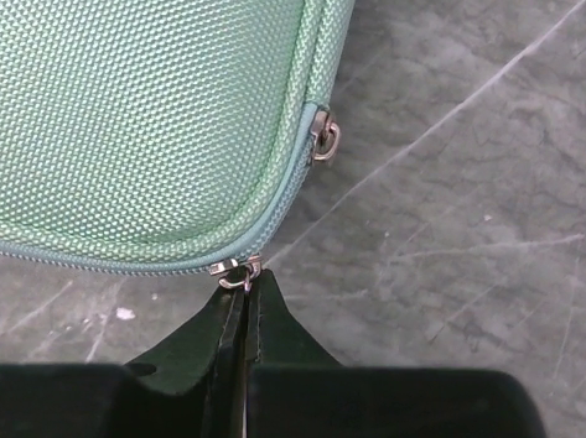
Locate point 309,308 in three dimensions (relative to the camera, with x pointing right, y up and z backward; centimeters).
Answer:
(0.7, -4.1, -22.2)

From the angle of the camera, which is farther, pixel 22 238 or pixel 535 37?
pixel 535 37

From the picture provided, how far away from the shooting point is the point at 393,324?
226mm

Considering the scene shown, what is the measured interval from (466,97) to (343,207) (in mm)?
77

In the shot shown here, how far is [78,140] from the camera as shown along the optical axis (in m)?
0.108

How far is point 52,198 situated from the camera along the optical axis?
4.26 inches

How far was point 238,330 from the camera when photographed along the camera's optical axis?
9.7cm

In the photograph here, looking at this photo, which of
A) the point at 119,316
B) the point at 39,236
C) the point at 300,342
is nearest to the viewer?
the point at 300,342

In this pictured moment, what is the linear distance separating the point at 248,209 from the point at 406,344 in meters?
0.144

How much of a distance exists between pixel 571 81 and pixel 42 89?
22.9 centimetres

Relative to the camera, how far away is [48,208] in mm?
108

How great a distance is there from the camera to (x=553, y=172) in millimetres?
233

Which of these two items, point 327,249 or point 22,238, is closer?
point 22,238

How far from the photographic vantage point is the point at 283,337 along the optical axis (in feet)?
0.300

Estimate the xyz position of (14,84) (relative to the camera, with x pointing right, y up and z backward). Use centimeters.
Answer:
(-6.5, 3.1, -10.9)

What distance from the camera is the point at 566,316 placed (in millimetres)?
233

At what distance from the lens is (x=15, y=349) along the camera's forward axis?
210mm

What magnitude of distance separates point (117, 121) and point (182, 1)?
3.1 cm

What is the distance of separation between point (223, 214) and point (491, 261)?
16.3 centimetres

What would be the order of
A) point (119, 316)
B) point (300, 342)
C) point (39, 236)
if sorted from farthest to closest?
1. point (119, 316)
2. point (39, 236)
3. point (300, 342)

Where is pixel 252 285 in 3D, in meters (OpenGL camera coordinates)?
(-0.011, -0.017, -0.128)

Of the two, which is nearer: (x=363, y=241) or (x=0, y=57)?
(x=0, y=57)

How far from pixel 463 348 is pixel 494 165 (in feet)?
0.283
